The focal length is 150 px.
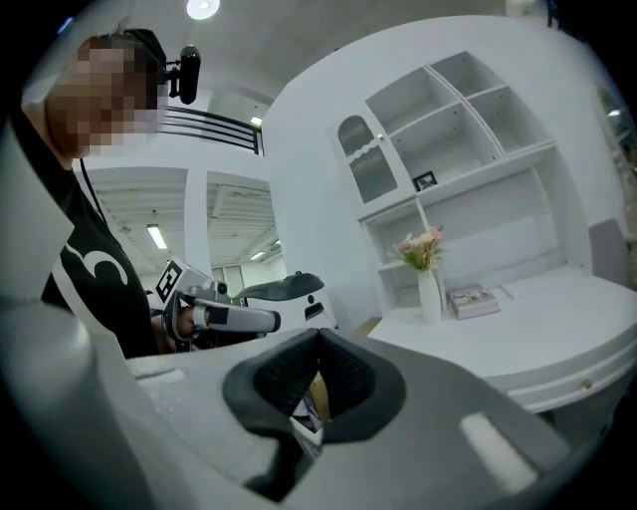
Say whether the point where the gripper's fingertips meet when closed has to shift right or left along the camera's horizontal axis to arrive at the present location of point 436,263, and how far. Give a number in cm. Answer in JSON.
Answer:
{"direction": "right", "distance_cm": 40.4}

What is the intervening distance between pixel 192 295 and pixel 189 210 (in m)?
1.55

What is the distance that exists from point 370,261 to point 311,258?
2.522 feet

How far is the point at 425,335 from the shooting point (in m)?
0.43

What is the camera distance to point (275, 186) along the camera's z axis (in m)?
1.79

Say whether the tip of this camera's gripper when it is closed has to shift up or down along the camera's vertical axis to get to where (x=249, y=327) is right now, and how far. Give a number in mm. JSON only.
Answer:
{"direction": "down", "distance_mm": 25}

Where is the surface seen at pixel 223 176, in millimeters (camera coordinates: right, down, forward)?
(-1145, -917, 1508)

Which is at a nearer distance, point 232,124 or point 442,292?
point 442,292

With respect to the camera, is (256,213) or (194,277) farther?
(256,213)

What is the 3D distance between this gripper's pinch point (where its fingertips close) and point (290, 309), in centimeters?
74.8

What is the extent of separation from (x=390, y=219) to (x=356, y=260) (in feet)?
1.33

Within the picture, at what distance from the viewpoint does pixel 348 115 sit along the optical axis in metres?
0.71

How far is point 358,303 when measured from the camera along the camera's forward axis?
1.10 metres

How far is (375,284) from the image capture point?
72.4cm

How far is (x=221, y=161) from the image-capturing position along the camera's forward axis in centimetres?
146.3

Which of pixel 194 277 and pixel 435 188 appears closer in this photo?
pixel 194 277

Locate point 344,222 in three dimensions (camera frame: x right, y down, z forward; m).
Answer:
(0.200, -0.240, 1.146)

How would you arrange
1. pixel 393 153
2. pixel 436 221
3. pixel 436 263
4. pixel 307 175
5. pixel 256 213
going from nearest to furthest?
1. pixel 436 263
2. pixel 393 153
3. pixel 436 221
4. pixel 307 175
5. pixel 256 213

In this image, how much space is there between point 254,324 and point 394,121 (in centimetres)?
126.4

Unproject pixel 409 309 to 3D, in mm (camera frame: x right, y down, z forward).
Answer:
(466, 289, 683)

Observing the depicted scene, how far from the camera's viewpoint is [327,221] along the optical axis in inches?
49.57

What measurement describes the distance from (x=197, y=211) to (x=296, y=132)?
138.3cm

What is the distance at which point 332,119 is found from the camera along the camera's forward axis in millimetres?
1110

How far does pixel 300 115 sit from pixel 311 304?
79.88 inches

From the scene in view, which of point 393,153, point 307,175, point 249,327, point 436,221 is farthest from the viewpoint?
point 307,175

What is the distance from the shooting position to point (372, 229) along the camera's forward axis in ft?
2.62

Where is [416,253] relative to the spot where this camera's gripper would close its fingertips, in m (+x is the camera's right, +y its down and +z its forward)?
(0.351, -0.053, 0.372)
